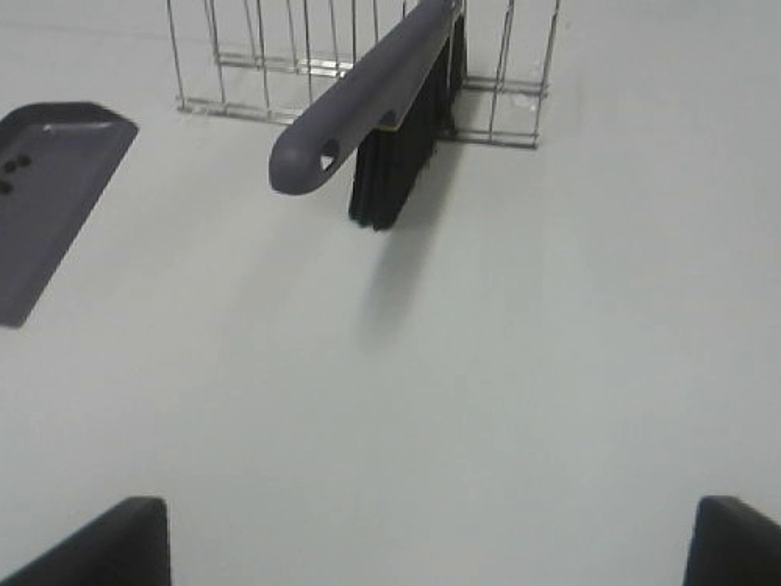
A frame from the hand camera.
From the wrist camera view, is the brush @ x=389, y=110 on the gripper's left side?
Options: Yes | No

Yes

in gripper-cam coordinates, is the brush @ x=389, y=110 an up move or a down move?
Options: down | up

up

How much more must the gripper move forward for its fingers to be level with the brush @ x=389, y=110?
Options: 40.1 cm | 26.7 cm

40.1 cm

